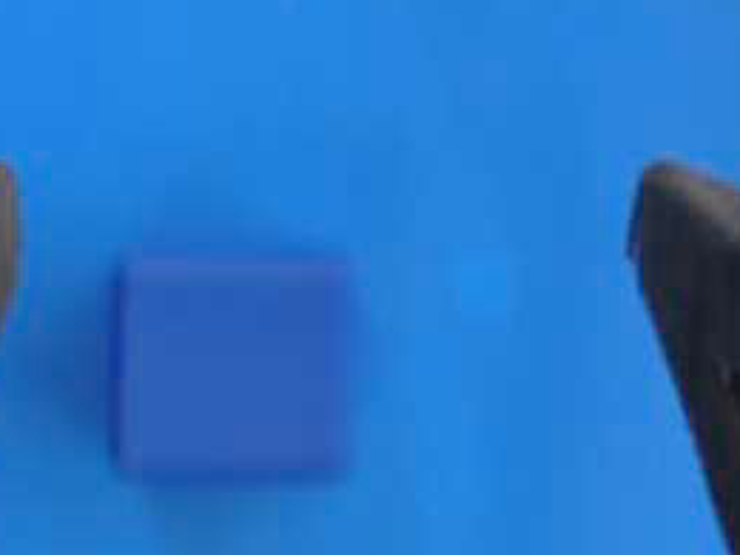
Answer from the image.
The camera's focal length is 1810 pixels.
**Question:** How long would a straight line from pixel (x=95, y=334) to pixel (x=399, y=83) be in inches?
**Answer:** 3

**Question:** What's the spatial distance between the blue block at (x=231, y=365) and pixel (x=220, y=197) in inches?
**Answer:** 2

**Question:** Work out which of the blue block at (x=231, y=365) and pixel (x=300, y=78) is closer to the camera.
**Answer:** blue block at (x=231, y=365)

**Question:** Please tell me the depth of pixel (x=288, y=445) as seen from the camera. Answer in inches.
**Answer:** 11

**Question:** How long would a straight line from pixel (x=101, y=143) to pixel (x=288, y=445) be in inches?
**Answer:** 3

**Question:** camera to pixel (x=220, y=197) distance pls
Answer in inches.
**Answer:** 13

**Question:** Is the gap between the camera and pixel (x=436, y=476) smaller than 17 inches? Reply YES or NO.
**Answer:** YES

**Question:** For this image, determine the depth of pixel (x=399, y=83). Answer in inches.
**Answer:** 13

